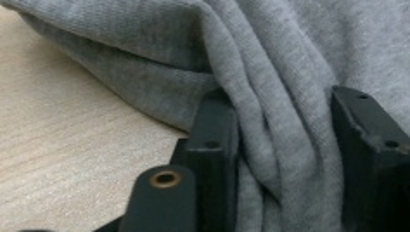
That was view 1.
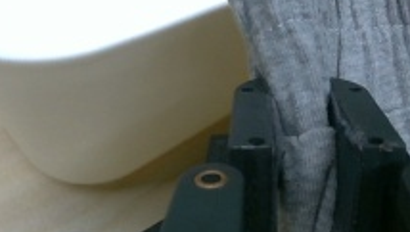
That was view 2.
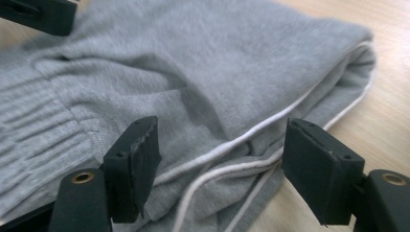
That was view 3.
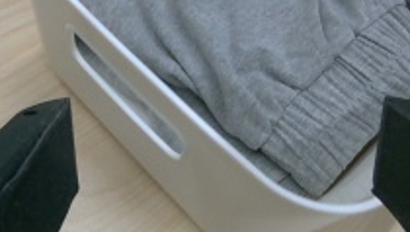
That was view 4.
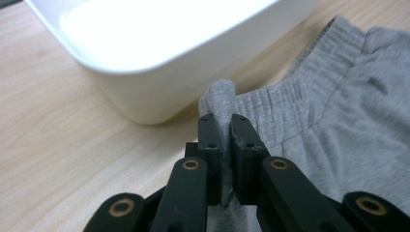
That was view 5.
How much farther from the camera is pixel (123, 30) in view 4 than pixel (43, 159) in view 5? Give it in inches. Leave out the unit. 2.1
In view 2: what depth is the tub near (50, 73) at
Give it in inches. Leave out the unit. 4.9
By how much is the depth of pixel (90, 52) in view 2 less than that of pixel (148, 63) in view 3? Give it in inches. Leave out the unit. 1.5
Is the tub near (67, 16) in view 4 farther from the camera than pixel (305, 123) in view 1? Yes
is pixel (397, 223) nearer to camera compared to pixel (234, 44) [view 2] Yes
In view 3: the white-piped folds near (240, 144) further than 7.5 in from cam No
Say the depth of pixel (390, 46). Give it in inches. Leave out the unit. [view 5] 9.8
